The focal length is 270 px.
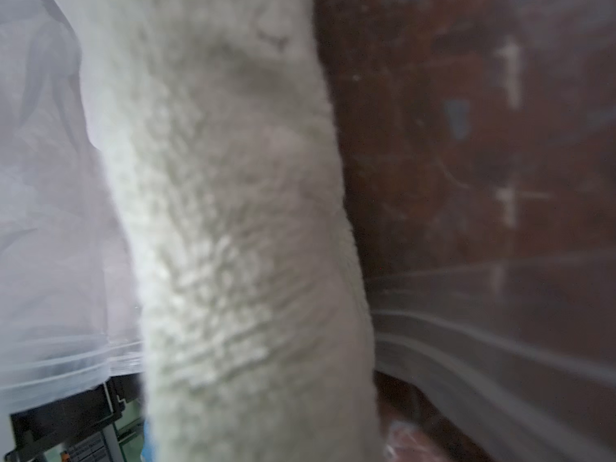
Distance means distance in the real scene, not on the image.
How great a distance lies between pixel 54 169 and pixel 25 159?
0.127 feet

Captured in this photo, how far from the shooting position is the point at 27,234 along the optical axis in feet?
1.547

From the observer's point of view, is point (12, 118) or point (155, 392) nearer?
point (155, 392)

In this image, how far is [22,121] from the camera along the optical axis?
1.446 feet

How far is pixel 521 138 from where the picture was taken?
0.050m

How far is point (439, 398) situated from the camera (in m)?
0.079

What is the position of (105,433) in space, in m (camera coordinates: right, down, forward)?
(-0.050, 0.047, 0.068)

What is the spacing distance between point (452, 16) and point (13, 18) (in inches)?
25.68

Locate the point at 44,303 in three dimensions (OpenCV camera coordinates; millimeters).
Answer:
(-487, 124, 503)

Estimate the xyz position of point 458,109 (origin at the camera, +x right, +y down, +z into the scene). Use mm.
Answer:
(30, -23, 55)

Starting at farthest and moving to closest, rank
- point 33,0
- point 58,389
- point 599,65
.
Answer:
point 33,0 > point 58,389 > point 599,65

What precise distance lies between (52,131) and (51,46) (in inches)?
4.99

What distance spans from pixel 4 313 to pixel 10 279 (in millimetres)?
58

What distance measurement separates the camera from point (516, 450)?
0.065m

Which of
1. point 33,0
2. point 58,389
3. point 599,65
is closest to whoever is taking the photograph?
point 599,65

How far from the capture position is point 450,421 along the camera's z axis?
0.078 meters

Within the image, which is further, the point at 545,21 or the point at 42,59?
the point at 42,59

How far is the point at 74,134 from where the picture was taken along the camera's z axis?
1.600 feet

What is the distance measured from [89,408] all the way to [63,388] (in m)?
0.033

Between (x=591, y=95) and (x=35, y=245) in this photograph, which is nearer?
(x=591, y=95)

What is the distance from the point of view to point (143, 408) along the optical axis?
0.263 ft

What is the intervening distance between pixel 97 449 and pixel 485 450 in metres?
0.096

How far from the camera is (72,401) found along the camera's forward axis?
0.292 metres
